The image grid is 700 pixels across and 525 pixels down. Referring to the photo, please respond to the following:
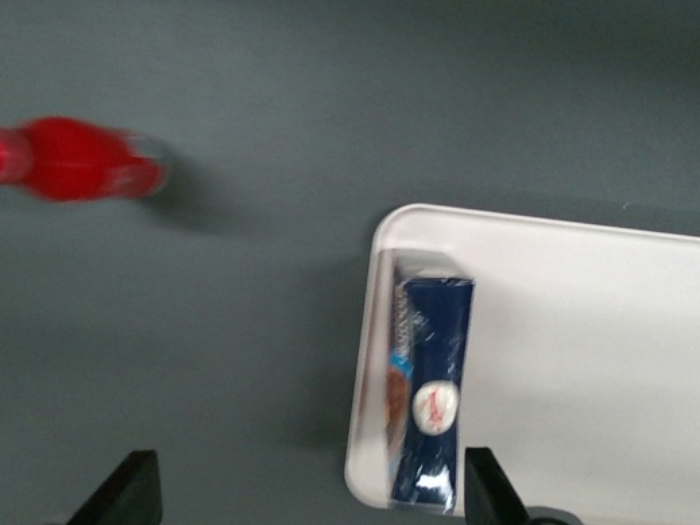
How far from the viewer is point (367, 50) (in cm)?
38.7

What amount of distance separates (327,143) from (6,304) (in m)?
0.286

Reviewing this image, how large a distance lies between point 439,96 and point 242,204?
0.554 ft

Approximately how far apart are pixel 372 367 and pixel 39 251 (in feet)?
0.911

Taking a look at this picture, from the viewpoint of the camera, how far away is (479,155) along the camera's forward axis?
1.311 ft

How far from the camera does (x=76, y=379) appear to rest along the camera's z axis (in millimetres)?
426

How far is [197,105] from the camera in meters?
0.391

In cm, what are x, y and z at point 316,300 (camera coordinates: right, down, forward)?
(-2.7, 3.0, 41.7)

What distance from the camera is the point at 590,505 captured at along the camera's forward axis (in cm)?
44.6

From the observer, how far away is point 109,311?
41.6 cm

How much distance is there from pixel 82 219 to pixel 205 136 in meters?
0.116

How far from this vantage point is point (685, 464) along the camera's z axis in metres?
0.441

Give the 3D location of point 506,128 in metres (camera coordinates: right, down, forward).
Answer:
(0.117, -0.100, 0.396)

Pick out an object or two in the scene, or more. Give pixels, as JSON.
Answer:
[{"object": "cookie box", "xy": [430, 390]}, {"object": "tray", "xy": [626, 358]}]

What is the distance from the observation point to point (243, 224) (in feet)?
1.334
